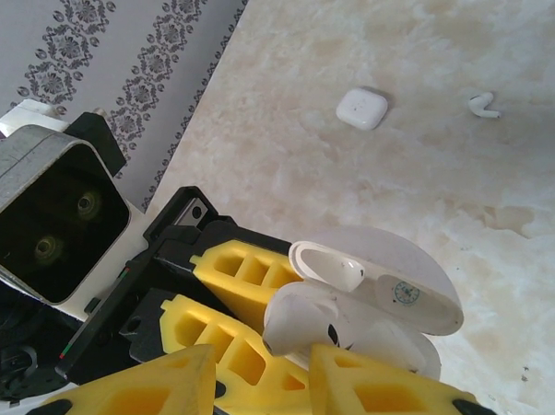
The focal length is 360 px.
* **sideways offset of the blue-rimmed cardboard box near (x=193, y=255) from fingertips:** not in this picture
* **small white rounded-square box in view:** yes
